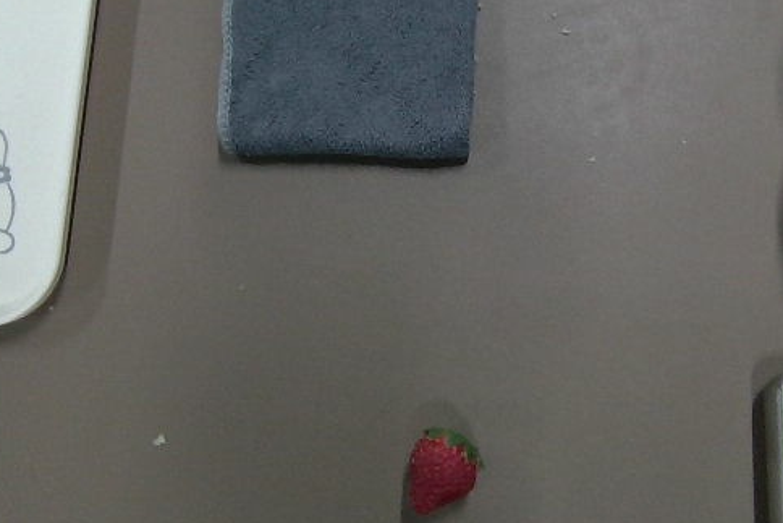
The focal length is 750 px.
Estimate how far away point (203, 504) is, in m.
0.347
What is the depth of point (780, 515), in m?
0.329
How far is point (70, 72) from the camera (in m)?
0.372
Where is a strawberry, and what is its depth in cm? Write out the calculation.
Pixel: (444, 457)
Edge pixels: (445, 429), (445, 504)
Size in pixels = 504 - 429 = 75 px
Real size ~ 3.1 cm
Distance = focal length * real size / size in pixels = 750 * 3.1 / 75 = 31.0 cm
